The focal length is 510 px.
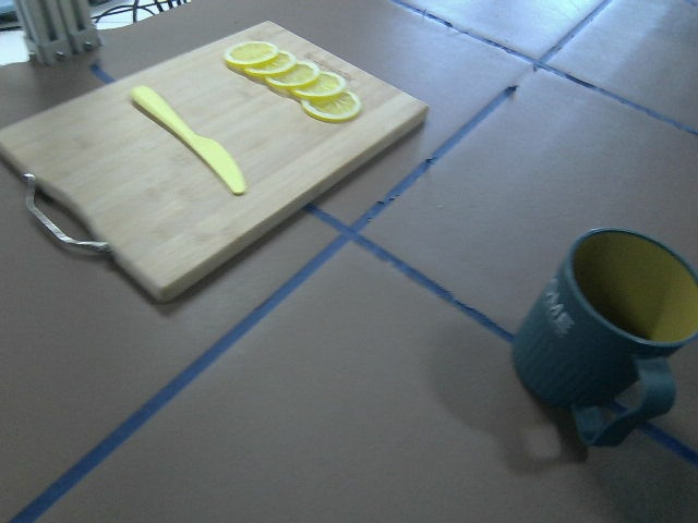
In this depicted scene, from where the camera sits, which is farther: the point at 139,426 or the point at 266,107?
the point at 266,107

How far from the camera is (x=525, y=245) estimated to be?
0.43 m

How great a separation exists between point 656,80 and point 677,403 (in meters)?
0.48

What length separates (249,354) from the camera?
34.0cm

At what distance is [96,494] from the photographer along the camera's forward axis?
0.28 meters

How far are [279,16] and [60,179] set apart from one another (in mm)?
372

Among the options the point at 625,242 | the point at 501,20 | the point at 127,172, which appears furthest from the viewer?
the point at 501,20

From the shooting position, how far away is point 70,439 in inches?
11.52

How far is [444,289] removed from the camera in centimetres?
39.4

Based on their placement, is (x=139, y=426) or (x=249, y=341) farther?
(x=249, y=341)

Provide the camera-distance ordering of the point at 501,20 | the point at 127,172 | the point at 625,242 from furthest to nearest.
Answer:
1. the point at 501,20
2. the point at 127,172
3. the point at 625,242

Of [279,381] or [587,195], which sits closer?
[279,381]

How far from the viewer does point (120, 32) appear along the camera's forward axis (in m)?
0.58

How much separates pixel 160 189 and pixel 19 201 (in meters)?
0.11

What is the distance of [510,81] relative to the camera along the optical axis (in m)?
0.60

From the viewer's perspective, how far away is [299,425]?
1.026 feet

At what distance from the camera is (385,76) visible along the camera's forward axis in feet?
1.91

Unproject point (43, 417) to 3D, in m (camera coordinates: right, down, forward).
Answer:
(-0.181, 0.091, 0.298)

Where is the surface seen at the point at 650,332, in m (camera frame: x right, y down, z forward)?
(0.193, 0.044, 0.325)

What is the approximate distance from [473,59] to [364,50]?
0.14 meters

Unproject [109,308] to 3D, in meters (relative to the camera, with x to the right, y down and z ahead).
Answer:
(-0.166, 0.031, 0.351)

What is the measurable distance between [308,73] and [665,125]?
1.347 feet

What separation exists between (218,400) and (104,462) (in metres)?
0.07
